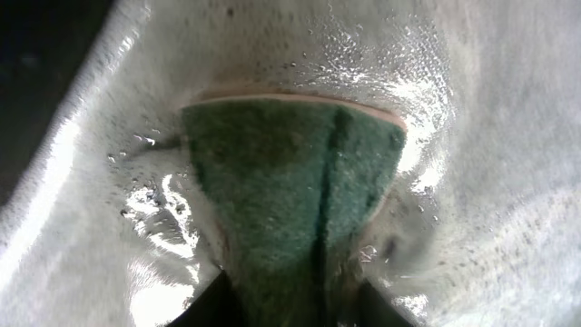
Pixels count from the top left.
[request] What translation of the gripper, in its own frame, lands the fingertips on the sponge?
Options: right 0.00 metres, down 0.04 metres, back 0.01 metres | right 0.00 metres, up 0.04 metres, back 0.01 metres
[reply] right 0.00 metres, up 0.04 metres, back 0.01 metres
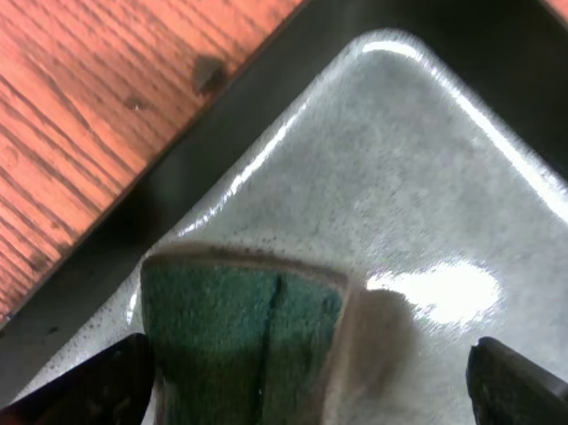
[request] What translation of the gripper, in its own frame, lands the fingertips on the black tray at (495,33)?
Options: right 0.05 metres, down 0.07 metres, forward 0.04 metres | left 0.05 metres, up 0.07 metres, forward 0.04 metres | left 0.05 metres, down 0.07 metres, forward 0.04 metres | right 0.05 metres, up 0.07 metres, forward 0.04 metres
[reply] right 0.05 metres, up 0.07 metres, forward 0.04 metres
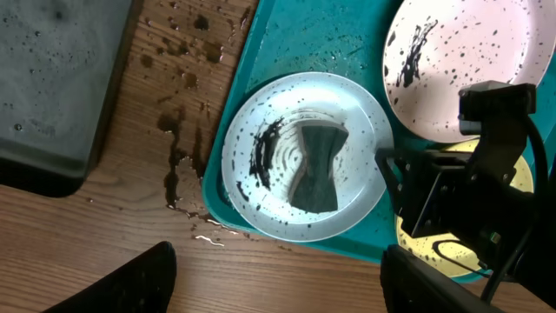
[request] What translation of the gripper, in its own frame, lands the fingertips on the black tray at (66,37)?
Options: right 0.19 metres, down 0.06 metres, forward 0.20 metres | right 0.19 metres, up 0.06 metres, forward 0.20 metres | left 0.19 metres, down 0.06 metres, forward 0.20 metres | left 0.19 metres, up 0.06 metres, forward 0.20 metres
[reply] left 0.19 metres, up 0.06 metres, forward 0.20 metres
